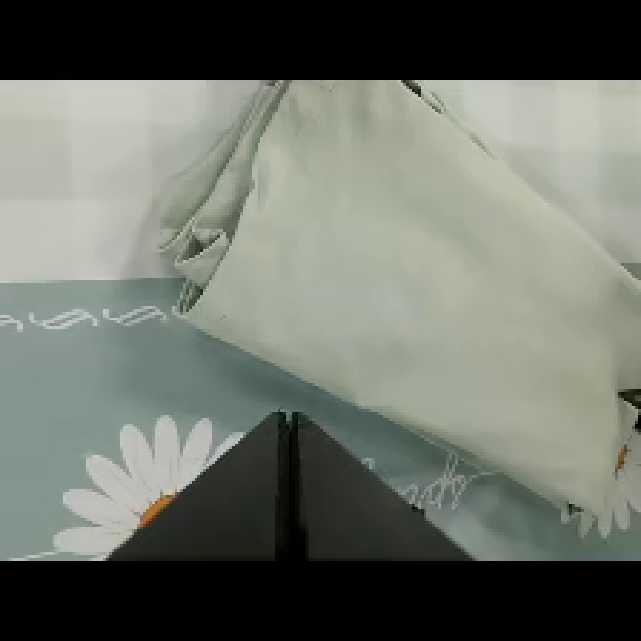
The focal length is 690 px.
### please estimate depth for the point at 58,270
33.4 centimetres.

### How far is the point at 599,359 from me, looking through this camera?
48.1 centimetres.

### How far is the point at 35,310 from me, looking through this camera?
33.1 centimetres.

